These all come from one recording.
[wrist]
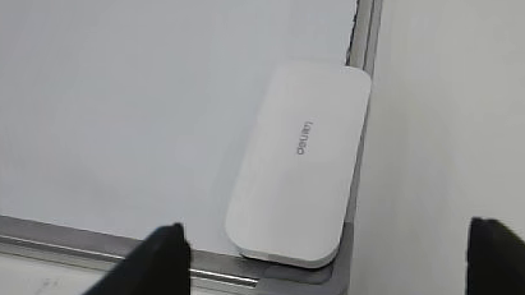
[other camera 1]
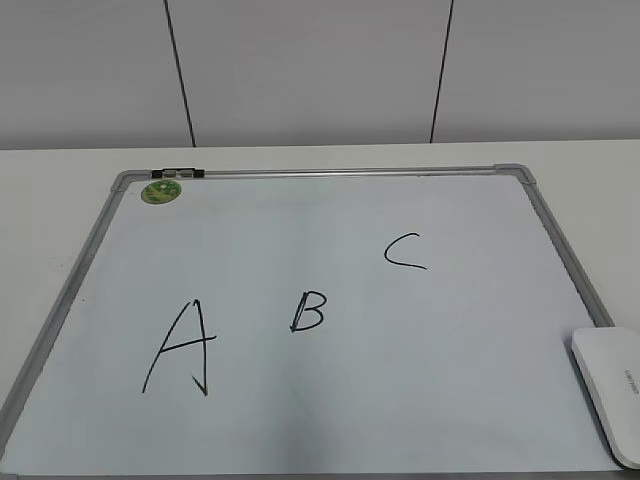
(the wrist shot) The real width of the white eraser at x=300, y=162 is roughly 2.4 in.
